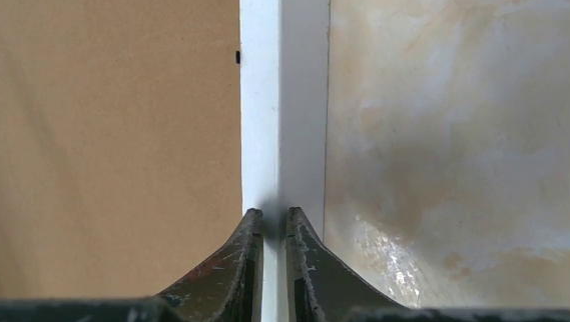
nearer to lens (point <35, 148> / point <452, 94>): point <452, 94>
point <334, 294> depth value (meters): 0.079
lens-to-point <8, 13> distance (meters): 0.259
